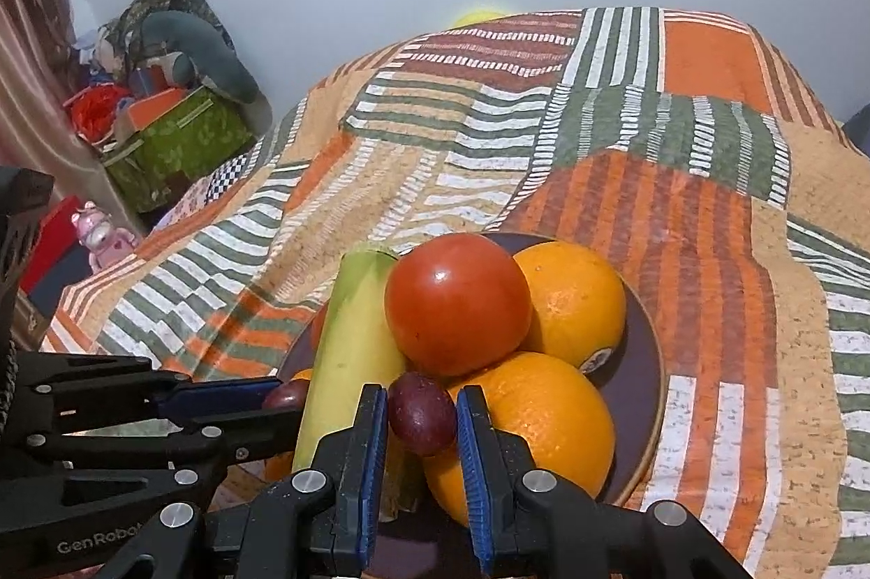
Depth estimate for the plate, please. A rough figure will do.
about 6 inches
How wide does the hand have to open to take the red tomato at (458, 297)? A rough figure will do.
about 2 inches
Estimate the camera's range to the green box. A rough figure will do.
about 50 inches
